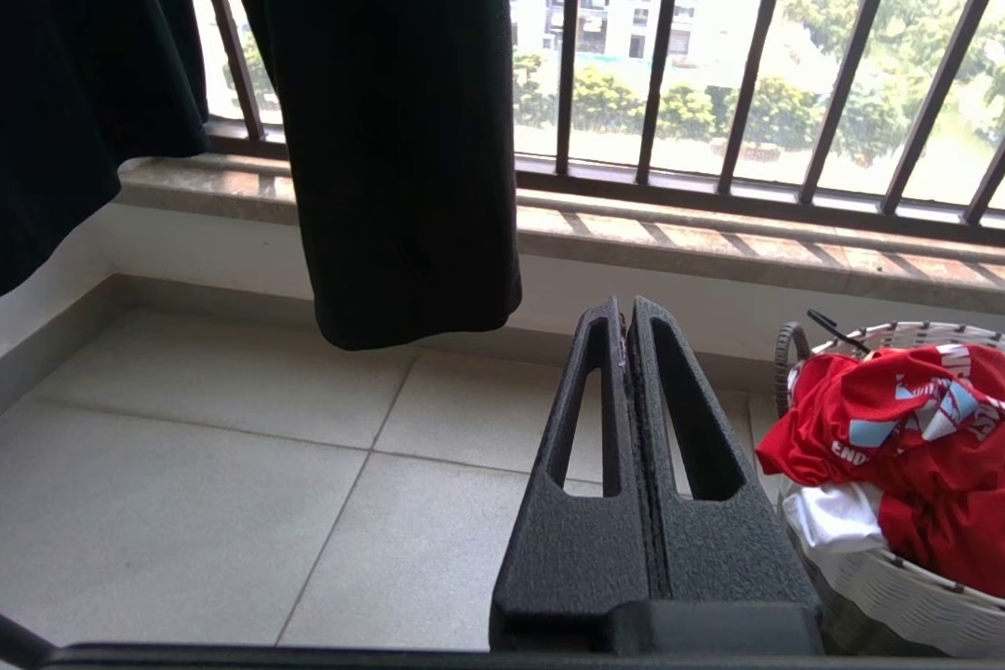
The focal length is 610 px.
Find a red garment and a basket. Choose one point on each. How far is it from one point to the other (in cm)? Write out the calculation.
Red garment: pixel (982, 482), depth ~ 45.4 cm
Basket: pixel (899, 612), depth ~ 51.6 cm
Offset across the image ~ 13.0 cm
Depth offset = 51.6 - 45.4 = 6.2 cm
Total distance = sqrt(offset across the image**2 + depth offset**2) = sqrt(13.0**2 + 6.2**2) = 14.4 cm
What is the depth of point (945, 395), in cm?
46.8
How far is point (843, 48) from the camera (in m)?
0.81
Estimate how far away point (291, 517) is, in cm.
83.3
